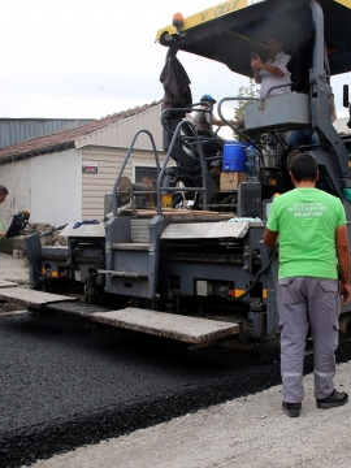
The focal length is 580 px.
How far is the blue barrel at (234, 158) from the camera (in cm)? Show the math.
Edge pixels: (234, 140), (234, 172)
True size ≈ 30.8 cm
Size in the image = 172 − 140 = 32 px
Depth = focal length × true size ÷ size in the image = 580 × 30.8 ÷ 32 = 558.2 cm
